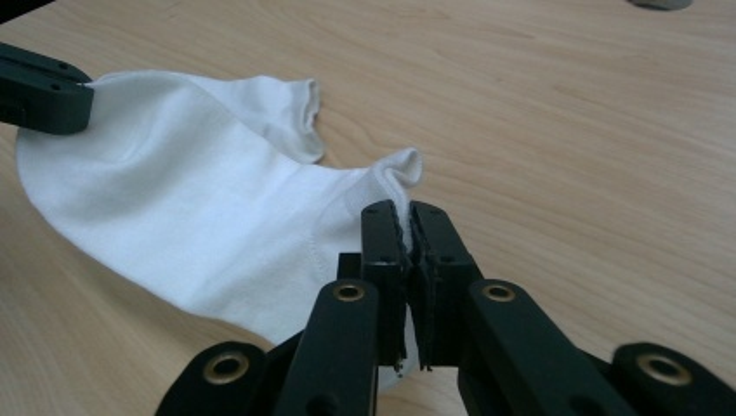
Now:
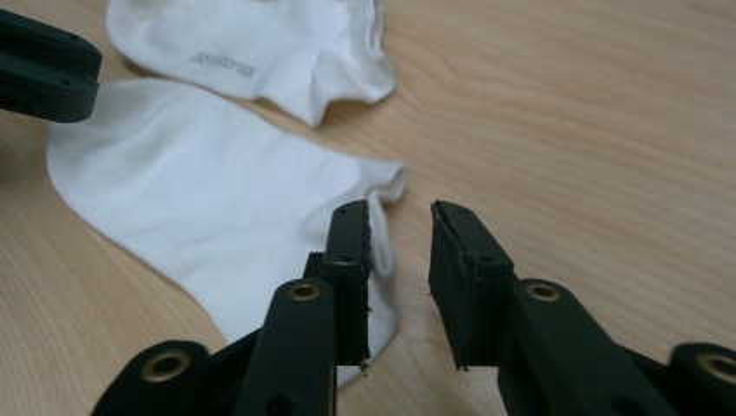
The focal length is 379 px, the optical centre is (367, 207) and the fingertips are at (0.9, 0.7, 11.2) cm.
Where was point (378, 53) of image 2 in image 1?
[309, 129]
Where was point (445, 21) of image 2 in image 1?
[368, 98]
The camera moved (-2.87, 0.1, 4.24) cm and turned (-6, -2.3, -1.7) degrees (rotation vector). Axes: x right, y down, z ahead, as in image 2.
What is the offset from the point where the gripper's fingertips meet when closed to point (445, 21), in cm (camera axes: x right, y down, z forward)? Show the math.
Same point in image 1: (368, 98)
Lens distortion: small
Without the rotation = (368, 98) rotated by (6, 2.3, 1.7) degrees = (388, 54)
Disparity in x = 388 - 445 = -57 px
Pixels from centre = 388 - 367 = 21 px
Depth = (focal length * move right - pixels from centre * move ahead) / disparity = (379 * (-2.87) - 21 * 4.24) / (-57) = (-1087.73 - 89.04) / (-57) = -1176.77 / (-57) = 20.6 cm
Right of the camera = (x - centre x) * depth / focal length = (445 - 367) * 20.6 / 379 = 4.2 cm
Down from the camera = (y - centre y) * depth / focal length = (21 - 207) * 20.6 / 379 = -10.1 cm
From the fingertips = (right, down, depth) - fingertips = (4.2, -10.1, 20.6) - (0.9, 0.7, 11.2) = (3.3, -10.8, 9.4) cm
Between the fingers? no
